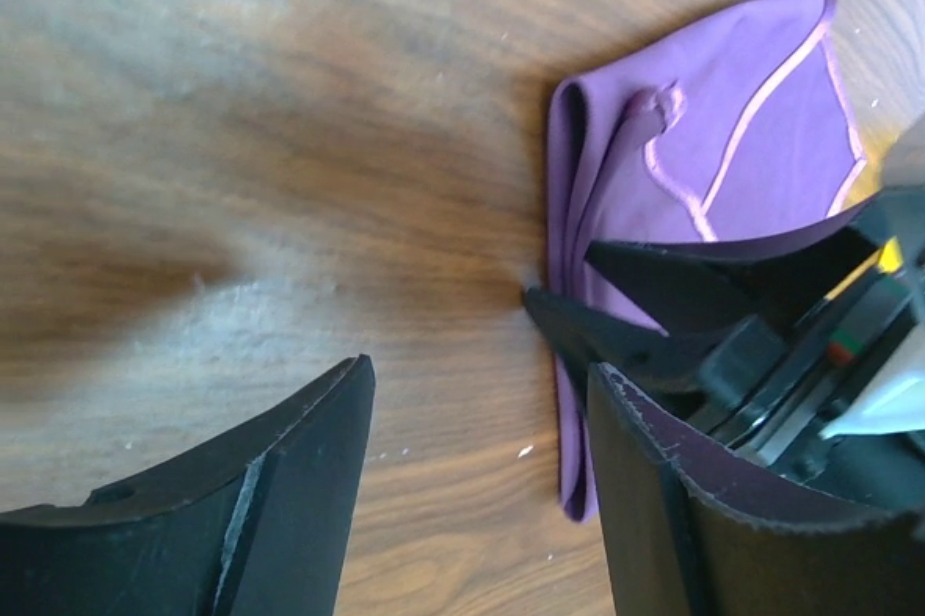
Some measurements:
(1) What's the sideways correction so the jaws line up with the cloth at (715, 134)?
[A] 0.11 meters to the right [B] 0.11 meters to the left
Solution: A
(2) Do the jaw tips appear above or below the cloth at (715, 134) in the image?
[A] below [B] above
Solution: A
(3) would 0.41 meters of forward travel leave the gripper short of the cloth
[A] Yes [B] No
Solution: B
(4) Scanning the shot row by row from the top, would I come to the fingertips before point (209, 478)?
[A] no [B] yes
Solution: B
